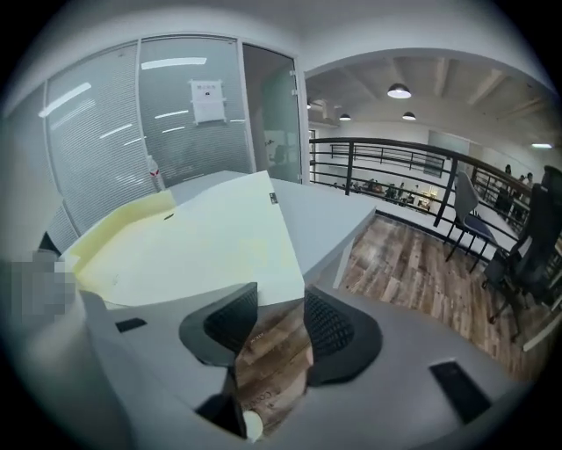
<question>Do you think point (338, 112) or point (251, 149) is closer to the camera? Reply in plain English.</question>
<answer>Of point (251, 149) and point (338, 112), the one nearer the lens is point (251, 149).</answer>
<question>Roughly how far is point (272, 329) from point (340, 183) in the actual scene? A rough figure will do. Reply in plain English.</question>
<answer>The straight-line distance between point (272, 329) and point (340, 183) is 3.1 m.</answer>
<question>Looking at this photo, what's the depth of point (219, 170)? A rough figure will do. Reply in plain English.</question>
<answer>The range from the camera to point (219, 170) is 1.3 m.</answer>
